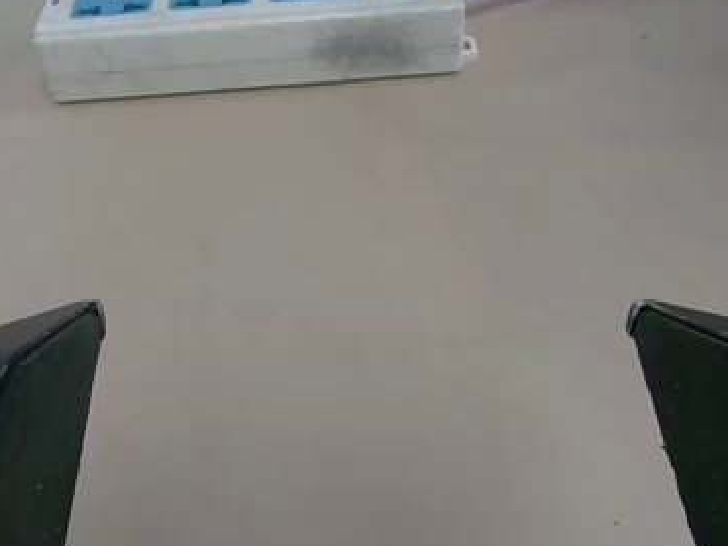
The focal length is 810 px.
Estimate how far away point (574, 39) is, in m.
0.330
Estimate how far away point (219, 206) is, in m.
0.283
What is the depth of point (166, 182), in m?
0.294
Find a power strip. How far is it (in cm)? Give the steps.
Pixel: (361, 13)
Endpoints: (35, 39), (464, 6)
Size in the image = sqrt((464 - 35)**2 + (39 - 6)**2) = 430 px
Actual size ~ 16.7 cm
Depth = focal length * actual size / size in the image = 810 * 16.7 / 430 = 31.5 cm
